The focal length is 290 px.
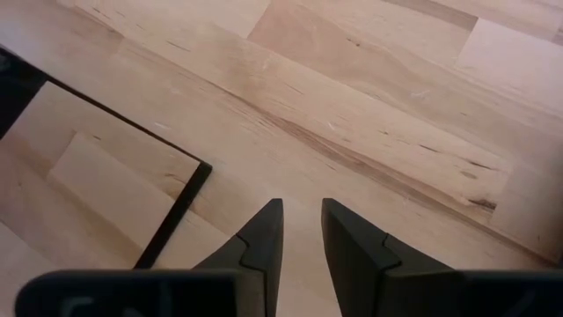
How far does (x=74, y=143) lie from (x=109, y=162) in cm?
3.9

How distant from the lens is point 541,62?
197mm

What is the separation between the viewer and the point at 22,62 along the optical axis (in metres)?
0.264

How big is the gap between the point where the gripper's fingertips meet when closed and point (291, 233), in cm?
9.0

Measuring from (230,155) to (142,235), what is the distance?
8.7 cm

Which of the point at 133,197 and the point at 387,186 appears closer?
the point at 387,186

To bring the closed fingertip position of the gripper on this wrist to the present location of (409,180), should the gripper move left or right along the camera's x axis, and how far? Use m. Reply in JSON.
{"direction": "right", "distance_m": 0.076}

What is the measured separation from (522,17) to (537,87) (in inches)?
2.24

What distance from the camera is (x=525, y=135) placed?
18.8cm

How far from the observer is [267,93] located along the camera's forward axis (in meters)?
0.221

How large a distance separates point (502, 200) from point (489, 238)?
26mm

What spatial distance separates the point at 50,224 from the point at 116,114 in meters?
0.100

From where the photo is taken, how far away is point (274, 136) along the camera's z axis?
0.212 metres

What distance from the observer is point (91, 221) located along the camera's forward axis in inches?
8.55

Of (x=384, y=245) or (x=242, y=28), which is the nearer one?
(x=384, y=245)

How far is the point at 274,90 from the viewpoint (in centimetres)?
22.0

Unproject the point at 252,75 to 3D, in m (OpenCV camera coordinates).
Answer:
(-0.021, -0.067, 0.226)

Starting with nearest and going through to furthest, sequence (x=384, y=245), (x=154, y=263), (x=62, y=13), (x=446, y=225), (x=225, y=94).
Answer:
(x=384, y=245) → (x=446, y=225) → (x=154, y=263) → (x=225, y=94) → (x=62, y=13)

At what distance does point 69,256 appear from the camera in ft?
0.699

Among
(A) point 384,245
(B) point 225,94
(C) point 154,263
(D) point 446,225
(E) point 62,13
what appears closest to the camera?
(A) point 384,245

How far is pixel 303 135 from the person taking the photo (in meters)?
0.209

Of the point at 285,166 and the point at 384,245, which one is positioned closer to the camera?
the point at 384,245

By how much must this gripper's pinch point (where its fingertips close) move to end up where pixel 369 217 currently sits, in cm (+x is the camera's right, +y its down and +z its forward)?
(4.9, 1.9, 8.0)

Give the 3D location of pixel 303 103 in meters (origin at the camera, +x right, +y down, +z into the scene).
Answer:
(0.017, -0.043, 0.215)

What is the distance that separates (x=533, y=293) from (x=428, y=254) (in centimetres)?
16.1

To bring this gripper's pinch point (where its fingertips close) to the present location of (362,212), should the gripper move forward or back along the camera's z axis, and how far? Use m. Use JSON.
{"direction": "forward", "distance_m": 0.081}

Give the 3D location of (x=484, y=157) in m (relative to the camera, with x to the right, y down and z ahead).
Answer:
(0.136, -0.002, 0.188)
